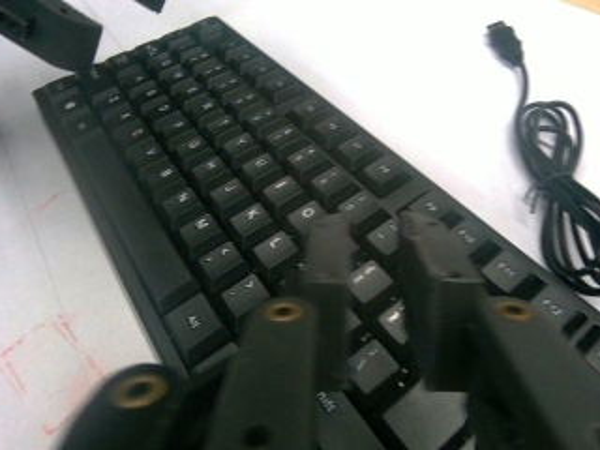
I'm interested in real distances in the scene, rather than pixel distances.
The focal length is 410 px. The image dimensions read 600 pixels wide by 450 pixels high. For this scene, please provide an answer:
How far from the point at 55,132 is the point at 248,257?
0.146m

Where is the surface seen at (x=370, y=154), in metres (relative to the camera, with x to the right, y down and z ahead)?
(0.033, -0.032, 0.185)

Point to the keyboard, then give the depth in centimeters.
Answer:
(203, 158), 19.8 centimeters

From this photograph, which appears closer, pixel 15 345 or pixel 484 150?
pixel 15 345

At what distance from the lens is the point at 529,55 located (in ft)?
0.850

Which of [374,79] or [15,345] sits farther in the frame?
[374,79]

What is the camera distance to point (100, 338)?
0.168 meters

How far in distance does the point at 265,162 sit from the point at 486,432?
0.148 metres

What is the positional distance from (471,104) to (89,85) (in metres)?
0.225

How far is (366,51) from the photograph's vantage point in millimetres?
277

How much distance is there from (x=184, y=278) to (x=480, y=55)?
0.777 feet

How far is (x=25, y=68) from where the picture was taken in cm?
30.2

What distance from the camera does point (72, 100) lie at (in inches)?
9.49

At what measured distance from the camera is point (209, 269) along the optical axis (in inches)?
6.22

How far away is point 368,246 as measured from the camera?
0.513 feet

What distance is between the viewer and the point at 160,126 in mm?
215

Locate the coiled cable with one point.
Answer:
(565,188)

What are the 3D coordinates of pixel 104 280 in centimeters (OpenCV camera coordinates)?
(-8.5, 2.4, 18.5)

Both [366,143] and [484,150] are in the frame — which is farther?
[484,150]
